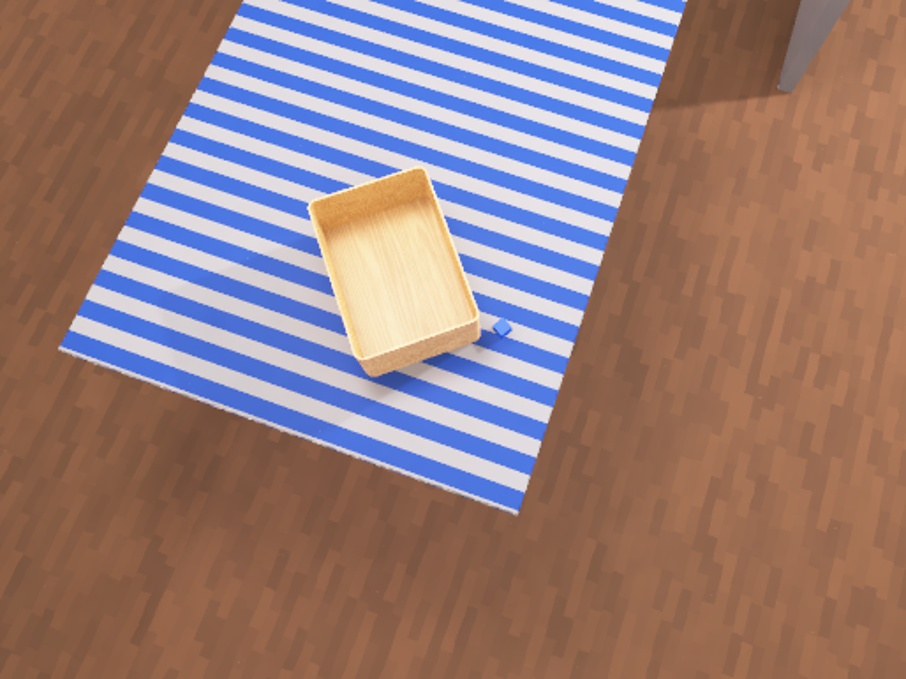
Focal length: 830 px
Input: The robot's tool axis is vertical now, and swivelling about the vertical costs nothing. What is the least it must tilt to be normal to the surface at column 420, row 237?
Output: approx. 0 degrees
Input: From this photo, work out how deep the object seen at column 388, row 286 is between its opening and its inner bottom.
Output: approx. 102 millimeters
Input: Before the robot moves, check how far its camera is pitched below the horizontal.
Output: approx. 75 degrees
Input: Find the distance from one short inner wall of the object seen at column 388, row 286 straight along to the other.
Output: approx. 235 millimeters
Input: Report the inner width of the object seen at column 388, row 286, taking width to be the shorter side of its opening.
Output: approx. 167 millimeters
